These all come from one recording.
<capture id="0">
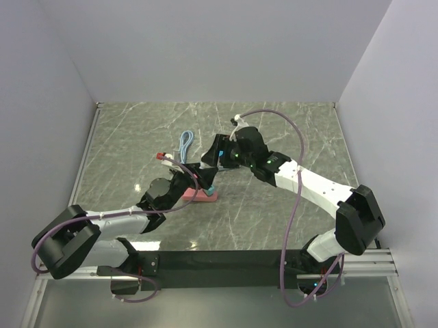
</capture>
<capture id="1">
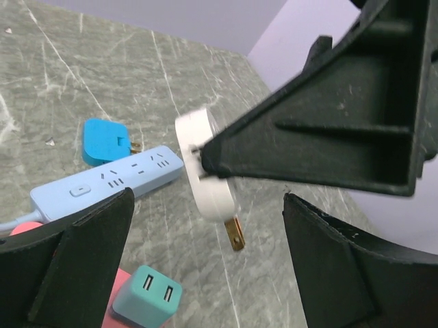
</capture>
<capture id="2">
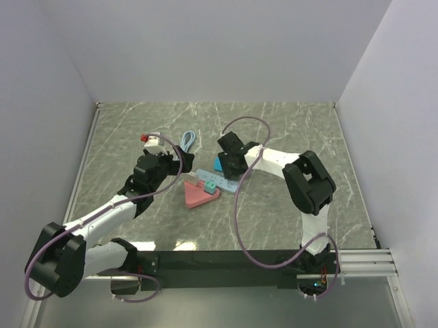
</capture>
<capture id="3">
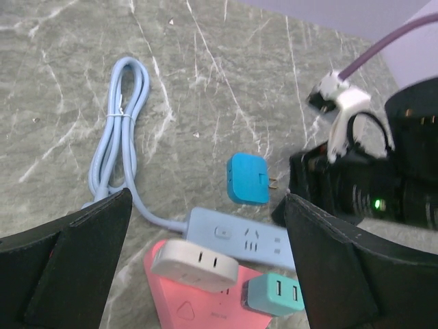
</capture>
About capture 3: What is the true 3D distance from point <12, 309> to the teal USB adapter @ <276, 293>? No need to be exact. 20 cm
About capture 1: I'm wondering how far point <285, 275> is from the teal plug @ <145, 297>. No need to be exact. 25 cm
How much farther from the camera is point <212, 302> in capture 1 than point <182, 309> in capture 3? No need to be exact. 7 cm
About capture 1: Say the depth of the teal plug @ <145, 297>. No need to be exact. 19 cm
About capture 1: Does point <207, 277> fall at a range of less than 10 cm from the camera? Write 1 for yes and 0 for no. 0
